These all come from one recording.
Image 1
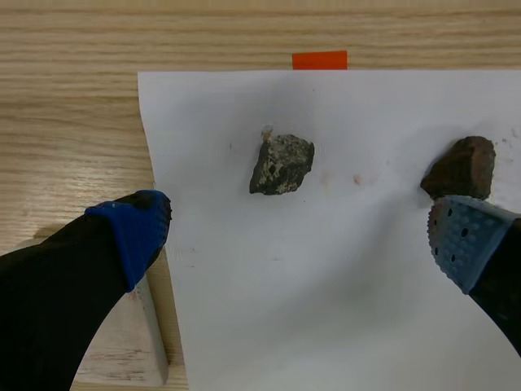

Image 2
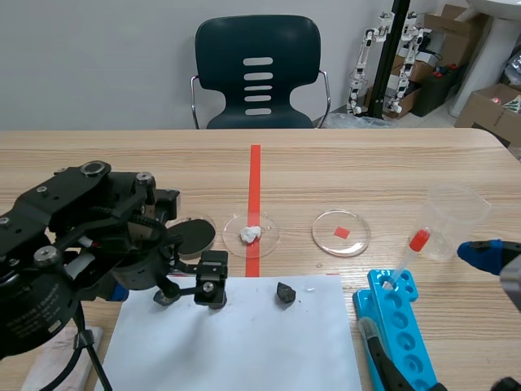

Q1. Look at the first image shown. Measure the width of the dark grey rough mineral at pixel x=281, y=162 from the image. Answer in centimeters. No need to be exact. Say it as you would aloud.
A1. two centimetres

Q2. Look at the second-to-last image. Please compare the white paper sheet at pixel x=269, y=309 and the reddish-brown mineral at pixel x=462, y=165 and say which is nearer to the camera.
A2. the reddish-brown mineral

